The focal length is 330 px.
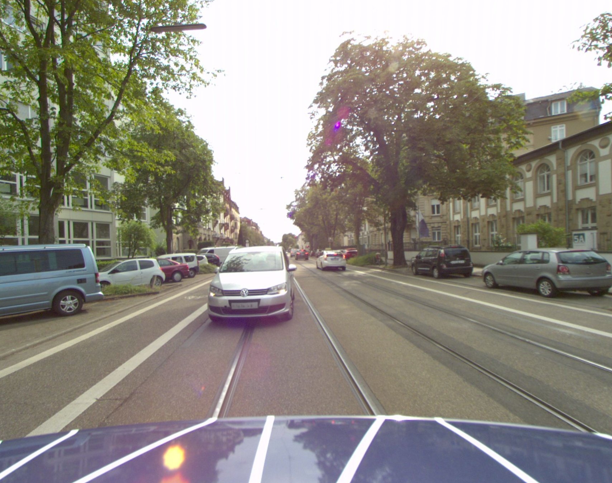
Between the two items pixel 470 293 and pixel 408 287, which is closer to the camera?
pixel 470 293

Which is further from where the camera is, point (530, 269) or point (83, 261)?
point (530, 269)

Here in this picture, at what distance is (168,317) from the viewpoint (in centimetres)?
833

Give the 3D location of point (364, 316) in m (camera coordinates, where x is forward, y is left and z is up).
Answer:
(8.10, -1.36, -1.84)

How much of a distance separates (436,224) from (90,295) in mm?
45034

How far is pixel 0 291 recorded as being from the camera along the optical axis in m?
7.00

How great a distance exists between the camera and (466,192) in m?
18.4

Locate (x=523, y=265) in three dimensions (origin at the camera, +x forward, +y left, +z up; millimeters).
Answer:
(11222, -6788, -775)

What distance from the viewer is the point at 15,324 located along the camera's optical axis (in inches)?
309

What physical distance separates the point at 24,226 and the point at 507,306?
77.8ft

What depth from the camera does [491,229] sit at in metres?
31.2

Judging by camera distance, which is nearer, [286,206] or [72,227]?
[72,227]

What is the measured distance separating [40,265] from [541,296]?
46.5 feet

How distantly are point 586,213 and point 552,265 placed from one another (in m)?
16.2

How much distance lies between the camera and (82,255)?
8498mm

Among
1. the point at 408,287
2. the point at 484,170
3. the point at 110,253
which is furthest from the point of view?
the point at 110,253

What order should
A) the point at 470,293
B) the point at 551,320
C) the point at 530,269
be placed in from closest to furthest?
the point at 551,320
the point at 530,269
the point at 470,293

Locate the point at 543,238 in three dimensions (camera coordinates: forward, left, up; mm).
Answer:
(18534, -12151, 105)

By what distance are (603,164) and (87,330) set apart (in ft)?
87.9

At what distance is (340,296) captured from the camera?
37.6 feet

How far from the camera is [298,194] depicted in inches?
2773

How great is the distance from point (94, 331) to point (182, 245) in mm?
38369

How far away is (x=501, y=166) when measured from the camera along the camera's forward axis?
17.5 meters
